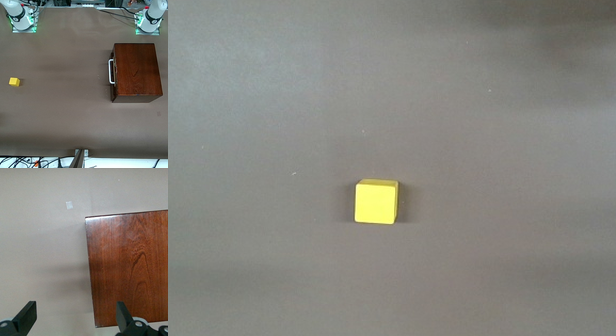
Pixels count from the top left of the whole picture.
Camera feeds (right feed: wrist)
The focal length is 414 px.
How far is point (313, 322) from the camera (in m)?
0.610
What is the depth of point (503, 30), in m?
0.519
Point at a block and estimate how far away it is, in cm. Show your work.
Location: (374, 204)
Edges: (353, 200), (397, 202)
Size in the image = √((397 - 353)² + (202 - 200)²) = 44 px
Real size ≈ 5.5 cm
Distance from the camera = focal length × real size / size in the image = 414 × 5.5 / 44 = 51.8 cm
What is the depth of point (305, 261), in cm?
59.1
